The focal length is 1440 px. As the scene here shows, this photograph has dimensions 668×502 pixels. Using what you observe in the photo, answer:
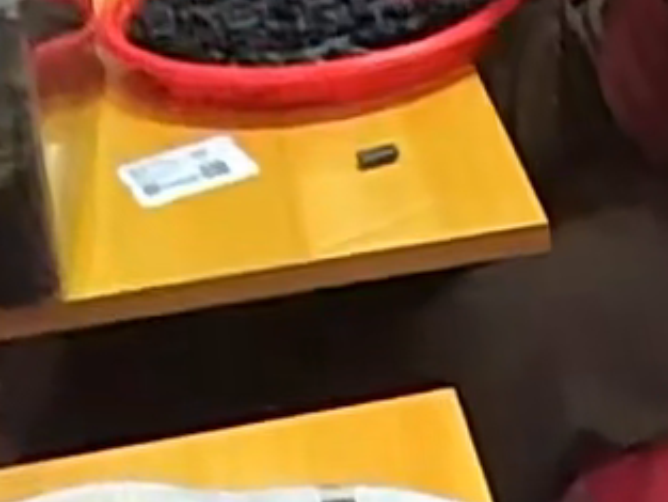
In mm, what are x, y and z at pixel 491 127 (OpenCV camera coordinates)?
(78, -61, 711)

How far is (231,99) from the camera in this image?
2.428 ft

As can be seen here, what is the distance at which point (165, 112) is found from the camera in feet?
2.502

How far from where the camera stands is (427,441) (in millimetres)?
529

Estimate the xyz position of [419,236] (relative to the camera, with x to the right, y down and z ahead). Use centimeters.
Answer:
(3.6, -0.6, 61.4)

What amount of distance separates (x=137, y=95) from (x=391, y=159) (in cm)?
16.5

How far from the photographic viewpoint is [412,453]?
1.735 ft

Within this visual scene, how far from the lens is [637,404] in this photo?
761mm

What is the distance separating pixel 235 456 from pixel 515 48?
464mm

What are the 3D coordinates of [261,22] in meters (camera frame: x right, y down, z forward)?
(-0.040, -0.125, 0.791)

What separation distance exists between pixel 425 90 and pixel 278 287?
17.4 cm

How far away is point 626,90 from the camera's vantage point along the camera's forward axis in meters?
0.771

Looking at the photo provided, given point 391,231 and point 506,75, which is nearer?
point 391,231

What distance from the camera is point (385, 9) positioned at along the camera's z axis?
0.786 metres

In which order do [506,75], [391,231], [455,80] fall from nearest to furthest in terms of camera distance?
[391,231] < [455,80] < [506,75]

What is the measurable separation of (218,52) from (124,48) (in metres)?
0.051

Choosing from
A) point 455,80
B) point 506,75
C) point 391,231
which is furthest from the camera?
point 506,75

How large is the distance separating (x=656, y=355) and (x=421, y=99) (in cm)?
19.0

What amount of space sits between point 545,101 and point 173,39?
0.875 ft

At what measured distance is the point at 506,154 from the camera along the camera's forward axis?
0.691 m

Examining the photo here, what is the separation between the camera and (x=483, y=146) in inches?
27.39

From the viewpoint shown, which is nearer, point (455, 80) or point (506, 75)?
point (455, 80)
